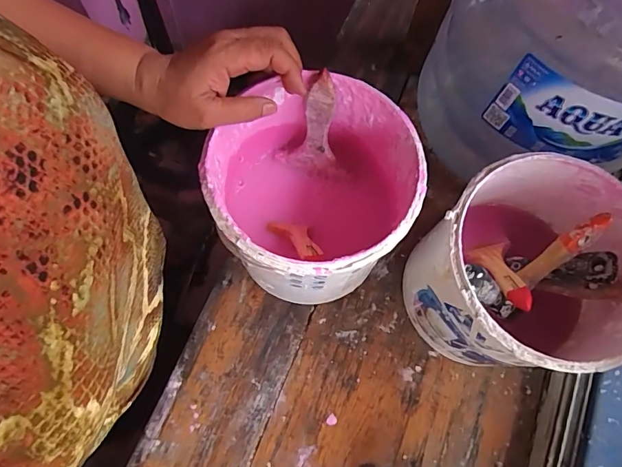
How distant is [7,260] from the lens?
0.221m

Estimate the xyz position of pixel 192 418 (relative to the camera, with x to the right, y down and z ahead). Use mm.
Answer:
(-127, 199, 462)

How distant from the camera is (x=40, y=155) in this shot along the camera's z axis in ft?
0.759

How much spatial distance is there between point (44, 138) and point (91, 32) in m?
0.167

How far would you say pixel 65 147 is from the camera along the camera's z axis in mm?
241

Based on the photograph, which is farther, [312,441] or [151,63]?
[312,441]

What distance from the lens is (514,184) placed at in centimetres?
41.7

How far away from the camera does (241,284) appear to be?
1.670 feet

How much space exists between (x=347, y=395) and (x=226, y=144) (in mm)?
300

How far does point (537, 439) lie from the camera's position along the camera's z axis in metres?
0.444

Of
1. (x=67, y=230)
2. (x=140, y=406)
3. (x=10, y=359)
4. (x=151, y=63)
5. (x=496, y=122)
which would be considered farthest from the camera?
(x=140, y=406)

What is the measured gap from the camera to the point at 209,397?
18.45 inches

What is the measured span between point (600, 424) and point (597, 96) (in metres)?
0.325

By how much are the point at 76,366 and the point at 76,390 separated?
0.042ft

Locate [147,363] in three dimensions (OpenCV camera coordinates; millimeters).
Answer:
(-176, 140, 465)

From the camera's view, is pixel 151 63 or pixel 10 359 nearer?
pixel 10 359

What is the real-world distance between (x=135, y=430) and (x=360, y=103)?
1.023m

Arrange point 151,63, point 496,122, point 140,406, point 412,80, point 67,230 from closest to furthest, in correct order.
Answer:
point 67,230 < point 151,63 < point 496,122 < point 412,80 < point 140,406

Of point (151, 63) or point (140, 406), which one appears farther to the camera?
point (140, 406)

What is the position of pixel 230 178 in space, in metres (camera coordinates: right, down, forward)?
(-0.084, -0.058, 0.449)

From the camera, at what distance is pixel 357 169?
465 mm

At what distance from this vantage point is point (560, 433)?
1.429ft

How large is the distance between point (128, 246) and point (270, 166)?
8.34 inches
